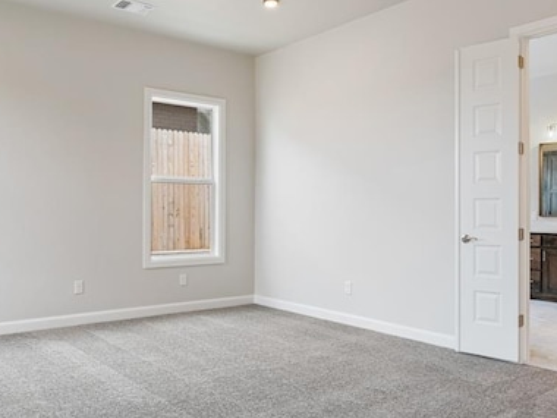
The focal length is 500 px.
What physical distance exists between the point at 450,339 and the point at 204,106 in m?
3.62

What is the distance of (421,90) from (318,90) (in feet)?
4.16

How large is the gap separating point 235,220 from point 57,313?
221 centimetres

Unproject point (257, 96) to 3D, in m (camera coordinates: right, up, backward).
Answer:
(-0.27, 1.39, -6.16)

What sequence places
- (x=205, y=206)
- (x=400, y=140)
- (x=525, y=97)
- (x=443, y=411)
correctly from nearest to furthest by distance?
(x=443, y=411) < (x=525, y=97) < (x=400, y=140) < (x=205, y=206)

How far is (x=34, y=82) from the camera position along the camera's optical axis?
4577 millimetres

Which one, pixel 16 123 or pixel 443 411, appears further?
pixel 16 123

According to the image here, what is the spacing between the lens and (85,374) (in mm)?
3392

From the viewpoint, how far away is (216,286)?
5821 mm

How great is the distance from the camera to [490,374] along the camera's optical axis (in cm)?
351

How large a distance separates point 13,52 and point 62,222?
161cm

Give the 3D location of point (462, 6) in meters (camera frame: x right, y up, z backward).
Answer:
(1.48, 1.64, -4.12)

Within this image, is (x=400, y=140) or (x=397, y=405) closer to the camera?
(x=397, y=405)

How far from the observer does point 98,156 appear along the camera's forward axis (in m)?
4.99

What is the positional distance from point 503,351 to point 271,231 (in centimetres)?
288

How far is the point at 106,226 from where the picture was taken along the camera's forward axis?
5.03 metres

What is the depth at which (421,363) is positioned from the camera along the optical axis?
12.3 ft

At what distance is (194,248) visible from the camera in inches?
229

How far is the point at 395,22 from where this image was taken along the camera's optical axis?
460 cm

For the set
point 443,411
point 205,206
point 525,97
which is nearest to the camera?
point 443,411

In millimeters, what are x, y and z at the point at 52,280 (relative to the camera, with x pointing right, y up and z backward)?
(-2150, -681, -4694)

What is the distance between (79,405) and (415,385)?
206 centimetres

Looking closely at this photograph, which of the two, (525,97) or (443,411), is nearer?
(443,411)
